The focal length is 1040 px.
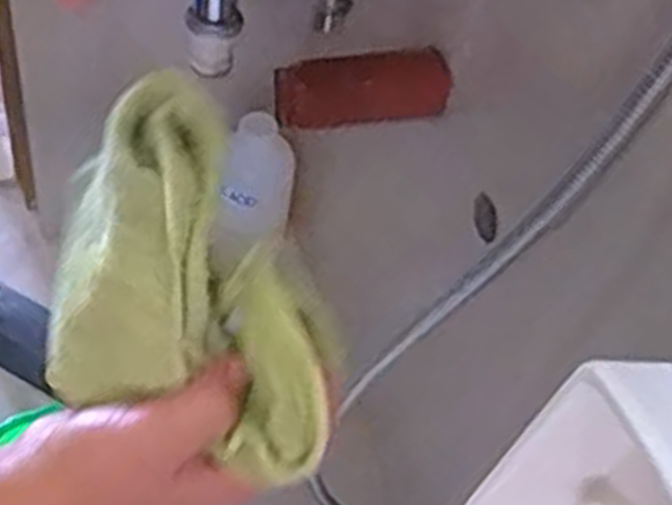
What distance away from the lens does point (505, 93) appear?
2.586 ft

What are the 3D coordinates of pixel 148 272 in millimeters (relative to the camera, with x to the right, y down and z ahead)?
(-65, 7, 357)

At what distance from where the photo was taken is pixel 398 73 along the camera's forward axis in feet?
2.744

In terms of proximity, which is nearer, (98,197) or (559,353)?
(98,197)

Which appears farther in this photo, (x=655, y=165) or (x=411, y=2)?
(x=411, y=2)

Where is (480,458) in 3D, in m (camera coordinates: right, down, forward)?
(0.115, 0.166, 0.856)

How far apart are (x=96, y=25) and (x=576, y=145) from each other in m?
0.788

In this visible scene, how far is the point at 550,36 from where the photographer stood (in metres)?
0.735

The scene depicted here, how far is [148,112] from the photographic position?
0.390m

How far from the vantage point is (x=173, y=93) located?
1.292 feet

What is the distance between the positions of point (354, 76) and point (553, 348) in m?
0.261

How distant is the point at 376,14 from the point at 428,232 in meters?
0.182

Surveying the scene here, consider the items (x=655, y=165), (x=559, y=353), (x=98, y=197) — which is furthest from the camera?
(x=559, y=353)

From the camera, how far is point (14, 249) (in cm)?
129.9

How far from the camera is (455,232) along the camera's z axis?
2.804 ft

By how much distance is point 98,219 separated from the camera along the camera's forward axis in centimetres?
37.9

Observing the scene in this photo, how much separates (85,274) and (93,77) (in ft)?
3.419

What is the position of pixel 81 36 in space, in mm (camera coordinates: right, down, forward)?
(-334, -283, 1346)

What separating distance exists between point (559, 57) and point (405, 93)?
0.139 m

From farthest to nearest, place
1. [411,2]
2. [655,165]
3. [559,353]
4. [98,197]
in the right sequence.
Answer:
1. [411,2]
2. [559,353]
3. [655,165]
4. [98,197]

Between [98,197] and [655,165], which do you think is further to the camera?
[655,165]

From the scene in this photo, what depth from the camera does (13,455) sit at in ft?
1.225

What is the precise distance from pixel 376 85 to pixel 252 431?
1.692ft
